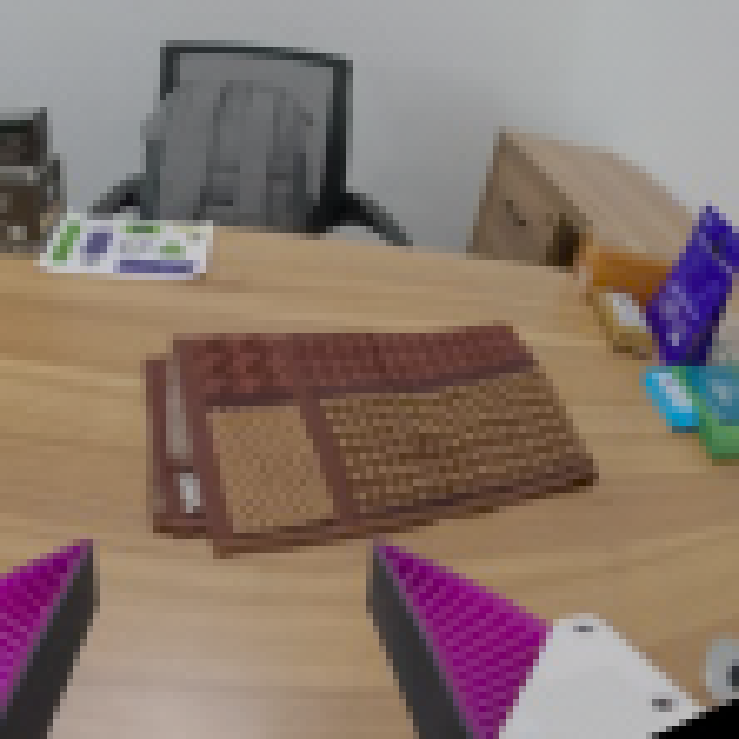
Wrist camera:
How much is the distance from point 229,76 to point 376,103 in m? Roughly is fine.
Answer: Approximately 0.7 metres
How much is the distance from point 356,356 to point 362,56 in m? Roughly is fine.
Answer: Approximately 1.4 metres
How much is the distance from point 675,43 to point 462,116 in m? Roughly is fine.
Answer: Approximately 0.8 metres
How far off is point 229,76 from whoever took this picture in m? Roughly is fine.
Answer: Approximately 1.1 metres
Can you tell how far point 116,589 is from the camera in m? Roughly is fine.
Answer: Approximately 0.3 metres
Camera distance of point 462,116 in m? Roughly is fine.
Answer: Approximately 1.8 metres
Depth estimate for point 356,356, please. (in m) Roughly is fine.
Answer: Approximately 0.5 metres
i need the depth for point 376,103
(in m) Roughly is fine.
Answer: Approximately 1.7 metres
